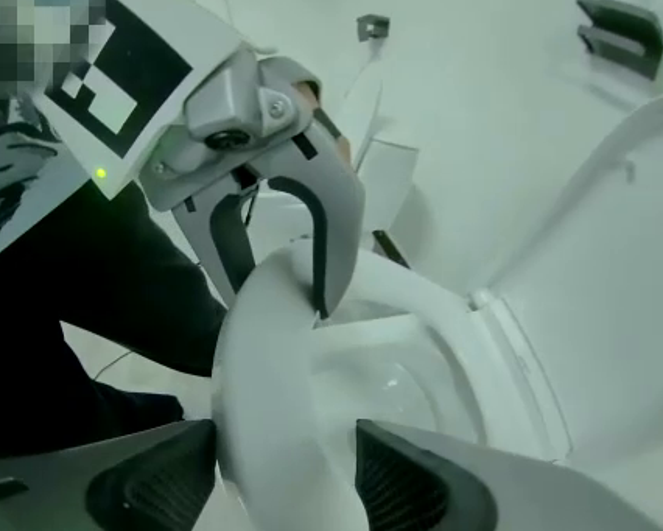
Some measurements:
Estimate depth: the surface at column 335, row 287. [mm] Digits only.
141
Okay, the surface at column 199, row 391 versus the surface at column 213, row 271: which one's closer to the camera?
surface at column 213, row 271
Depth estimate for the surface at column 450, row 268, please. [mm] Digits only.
858
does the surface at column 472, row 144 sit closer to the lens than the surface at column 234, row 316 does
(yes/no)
No
